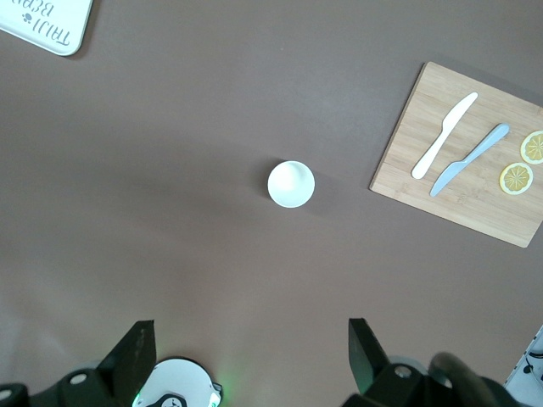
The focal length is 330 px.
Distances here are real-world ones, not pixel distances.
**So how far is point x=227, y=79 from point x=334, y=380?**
0.655 m

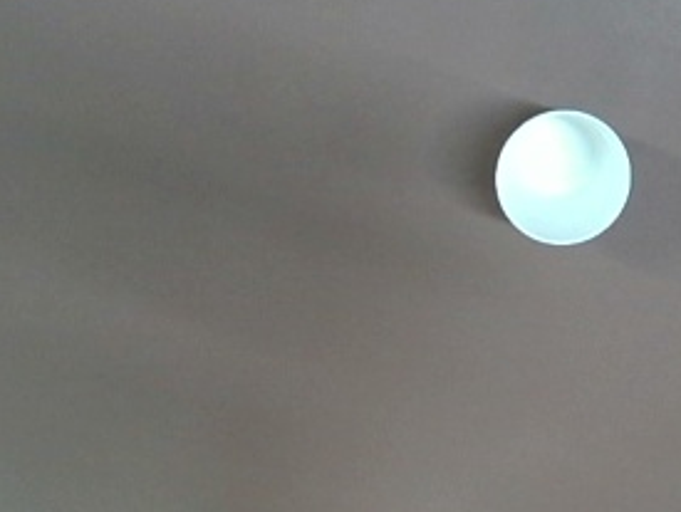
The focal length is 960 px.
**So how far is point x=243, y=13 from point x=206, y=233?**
0.146 m

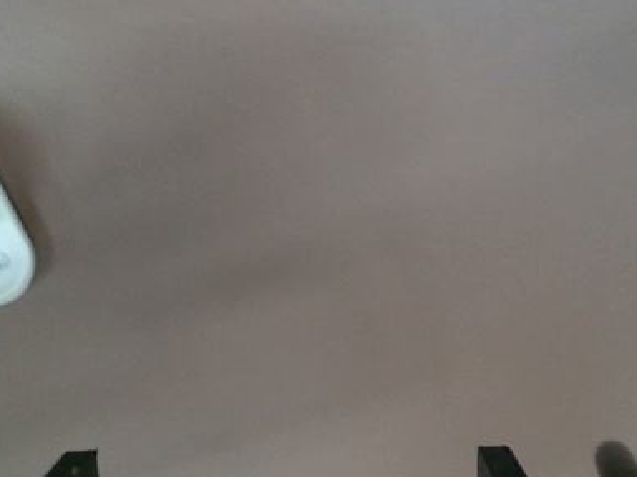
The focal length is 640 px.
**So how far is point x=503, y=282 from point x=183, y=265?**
0.204 m

